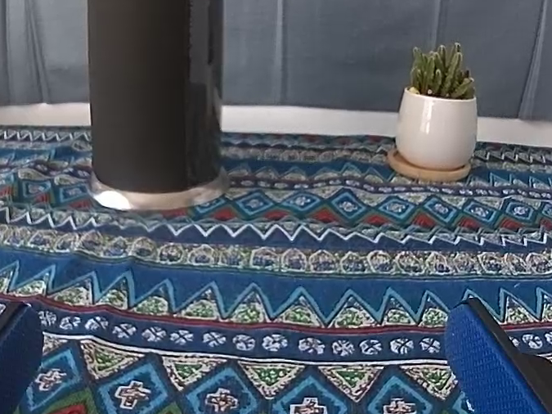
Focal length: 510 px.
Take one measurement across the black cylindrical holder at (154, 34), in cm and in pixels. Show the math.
True size ≈ 9.8 cm
Opposite edges: (90, 96), (220, 95)
Apparent size = sqrt((220 - 90)^2 + (96 - 95)^2) = 130 px
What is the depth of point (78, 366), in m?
0.199
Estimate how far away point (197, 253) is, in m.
0.305
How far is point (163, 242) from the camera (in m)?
0.316
